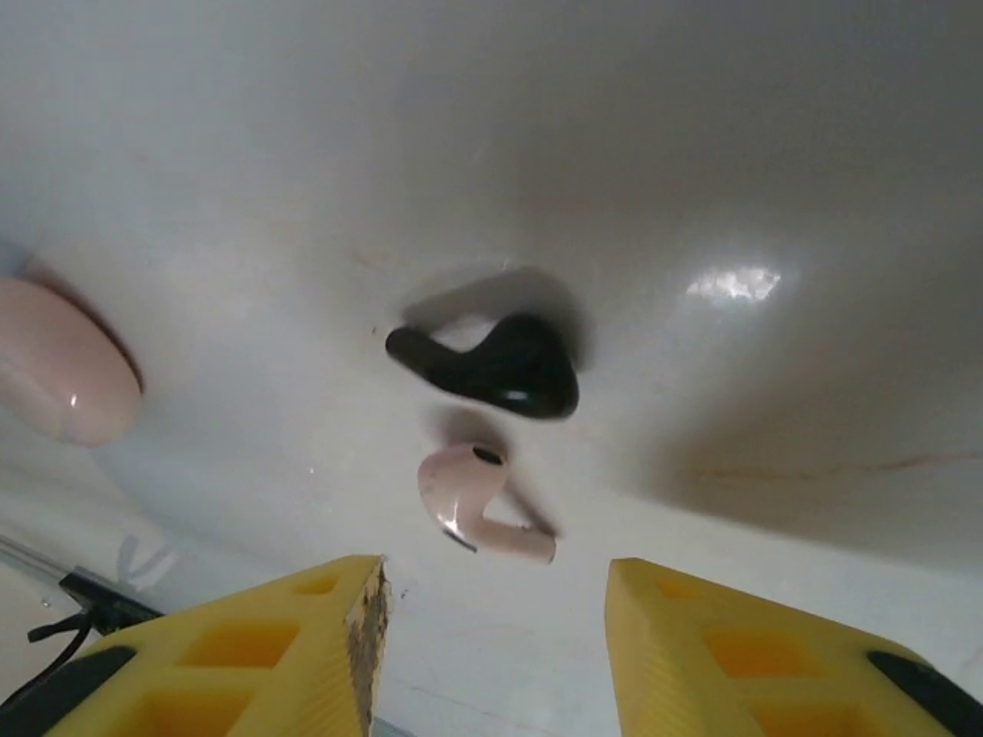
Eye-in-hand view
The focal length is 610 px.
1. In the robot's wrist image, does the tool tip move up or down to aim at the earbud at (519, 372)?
up
